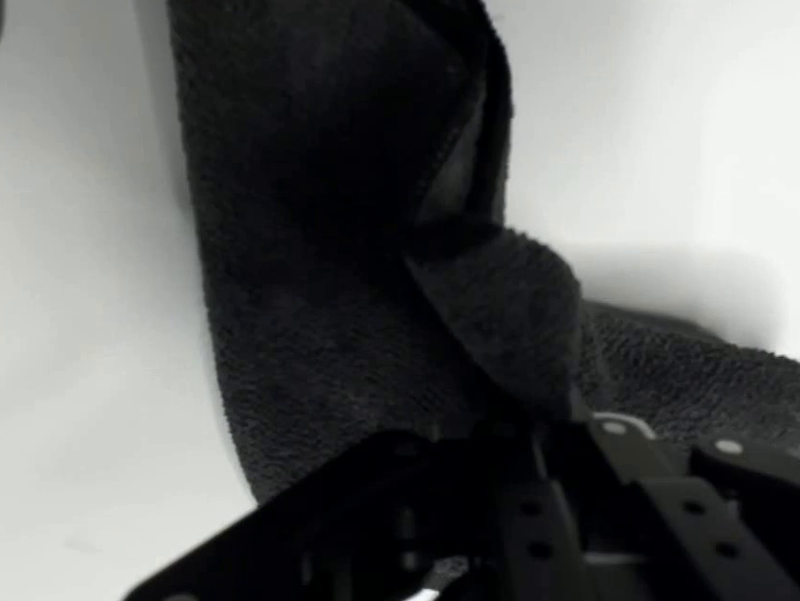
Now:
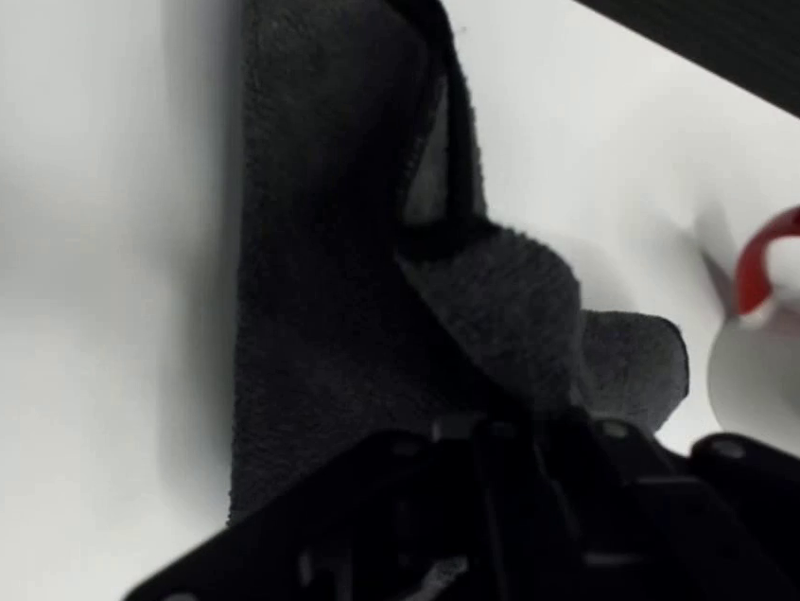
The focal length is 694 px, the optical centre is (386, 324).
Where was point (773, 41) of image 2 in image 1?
out of view
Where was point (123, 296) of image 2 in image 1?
out of view
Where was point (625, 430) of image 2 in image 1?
on the gripper
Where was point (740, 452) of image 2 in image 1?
on the gripper
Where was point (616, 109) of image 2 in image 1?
out of view
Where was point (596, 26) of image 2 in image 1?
out of view
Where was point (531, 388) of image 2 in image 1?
on the gripper
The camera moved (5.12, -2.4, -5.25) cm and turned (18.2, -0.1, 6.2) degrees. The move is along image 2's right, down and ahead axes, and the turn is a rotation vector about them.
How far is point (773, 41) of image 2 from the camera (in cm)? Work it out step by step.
Same point in image 1: out of view, so can't triangulate
Estimated depth ≈ 115.2 cm
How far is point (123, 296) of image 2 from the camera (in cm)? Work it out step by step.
Same point in image 1: out of view, so can't triangulate
Estimated depth ≈ 21.9 cm
